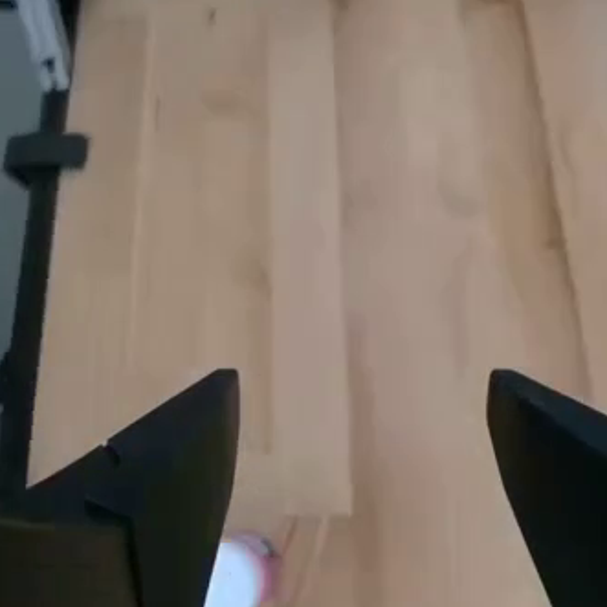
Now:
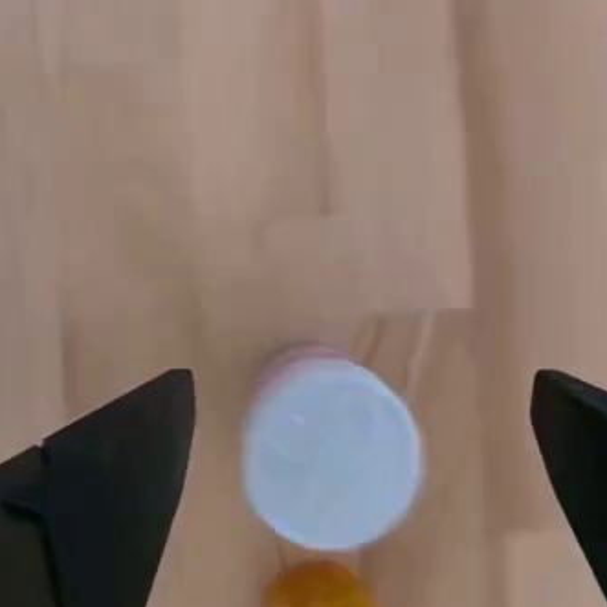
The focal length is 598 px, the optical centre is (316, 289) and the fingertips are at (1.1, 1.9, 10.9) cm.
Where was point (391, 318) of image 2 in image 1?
[301, 520]
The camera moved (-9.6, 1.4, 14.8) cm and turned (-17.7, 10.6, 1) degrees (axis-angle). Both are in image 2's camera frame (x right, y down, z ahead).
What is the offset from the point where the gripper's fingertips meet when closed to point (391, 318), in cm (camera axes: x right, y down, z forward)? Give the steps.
In image 1: (301, 520)
Lens distortion: small
Without the rotation = (301, 520) rotated by (17.7, -10.6, -1) degrees = (195, 328)
Parallax in x = 195 - 391 = -196 px
Pixels from centre = 195 - 316 = -121 px
Depth = (focal length * move right - pixels from centre * move ahead) / parallax = (598 * (-9.6) - (-121) * 14.8) / (-196) = (-5740.8 - (-1790.8)) / (-196) = -3950 / (-196) = 20.2 cm
Right of the camera = (x - centre x) * depth / focal length = (391 - 316) * 20.2 / 598 = 2.5 cm
Down from the camera = (y - centre y) * depth / focal length = (318 - 289) * 20.2 / 598 = 1.0 cm
Offset = (right, down, depth) - fingertips = (2.5, 1.0, 20.2) - (1.1, 1.9, 10.9) = (1.4, -0.9, 9.3) cm
If I closed now, would that point be between the fingertips? no
